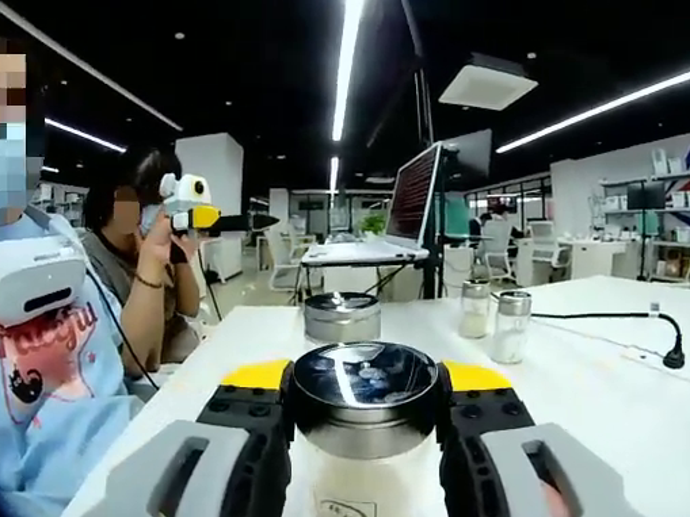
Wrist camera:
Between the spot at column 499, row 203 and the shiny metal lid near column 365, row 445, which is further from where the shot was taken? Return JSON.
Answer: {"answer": "spot at column 499, row 203"}
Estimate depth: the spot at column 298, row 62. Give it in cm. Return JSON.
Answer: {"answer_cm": 248.0}
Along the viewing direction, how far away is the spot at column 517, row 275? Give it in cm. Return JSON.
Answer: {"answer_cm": 351.8}
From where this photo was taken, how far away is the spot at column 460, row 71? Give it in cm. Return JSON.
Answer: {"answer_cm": 220.3}
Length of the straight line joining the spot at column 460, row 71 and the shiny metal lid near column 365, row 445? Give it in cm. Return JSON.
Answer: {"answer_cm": 305.9}
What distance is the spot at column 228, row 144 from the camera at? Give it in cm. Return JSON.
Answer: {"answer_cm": 404.7}
